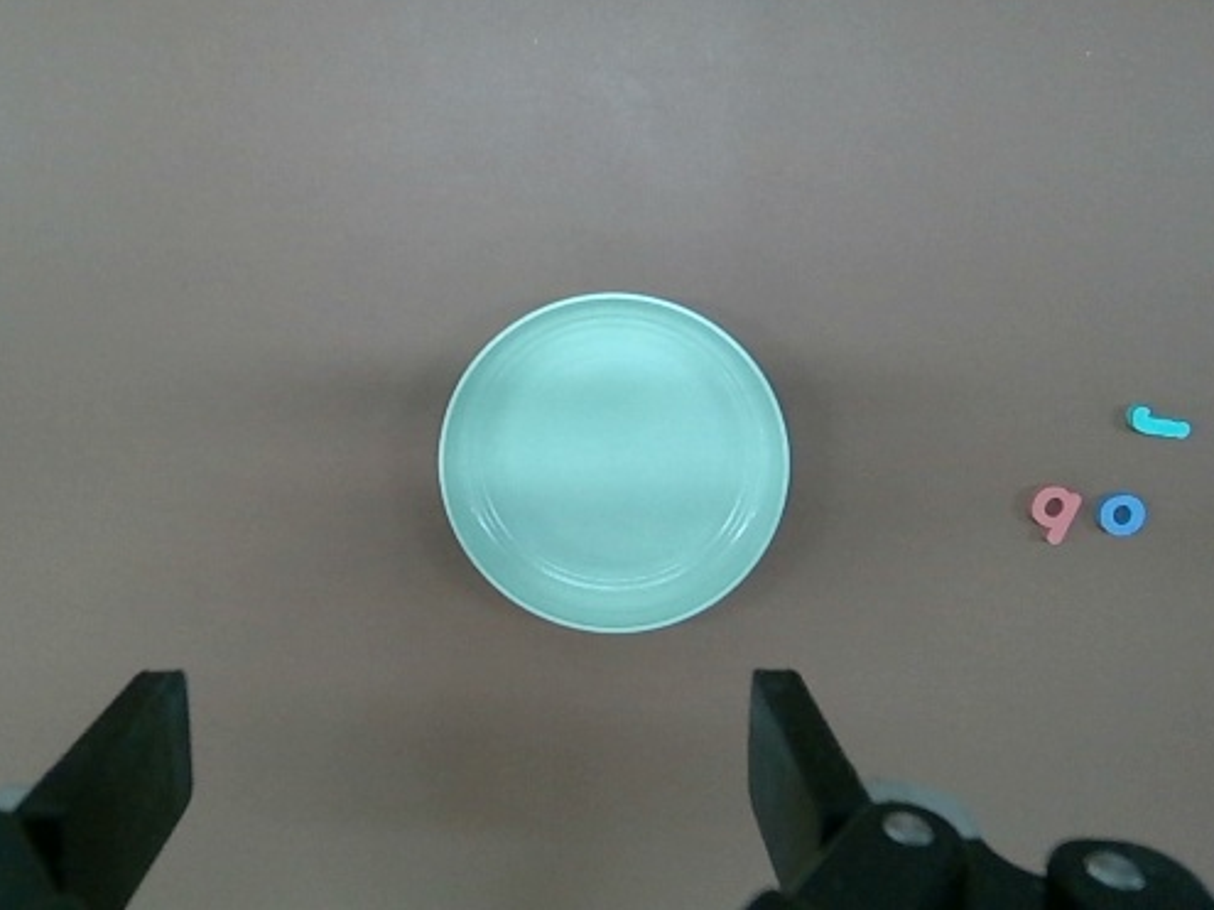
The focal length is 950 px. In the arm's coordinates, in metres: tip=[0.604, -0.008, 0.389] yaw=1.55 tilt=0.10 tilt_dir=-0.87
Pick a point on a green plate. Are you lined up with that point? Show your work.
Green plate: pixel (616, 462)
Where the gripper would land: (568, 332)
Gap right in the image: about 0.028 m
Gap up in the image: about -0.077 m
Image right, in the arm's axes = (cos(yaw), sin(yaw)) = (cos(1.55), sin(1.55)) = (0.021, 1.000)
Image up, in the arm's axes = (-sin(yaw), cos(yaw)) = (-1.000, 0.021)
Move = gap right * image right + gap up * image up = 0.028 * (0.021, 1.000) + (-0.077) * (-1.000, 0.021) = (0.078, 0.026) m
Target = tip + move = (0.604, -0.008) + (0.078, 0.026) = (0.682, 0.018) m
Length of the move = sqrt(0.078^2 + 0.026^2) = 0.082 m
Lined up (within 0.02 m)? 0.082 >= 0.02, so no
